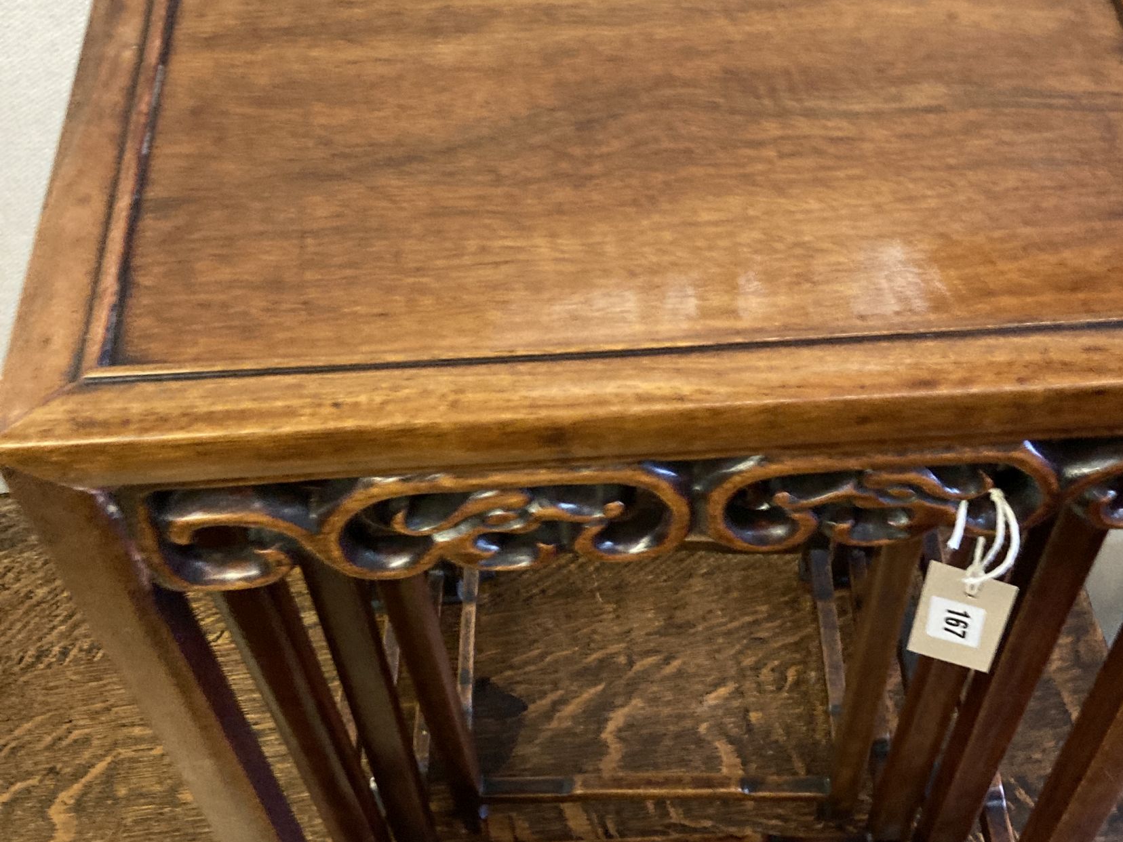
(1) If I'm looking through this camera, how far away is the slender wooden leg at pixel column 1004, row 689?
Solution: 92.3 cm.
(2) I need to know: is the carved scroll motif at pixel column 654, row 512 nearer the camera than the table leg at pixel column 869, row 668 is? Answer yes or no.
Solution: Yes.
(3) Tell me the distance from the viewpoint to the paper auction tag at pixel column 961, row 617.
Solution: 78.6 cm.
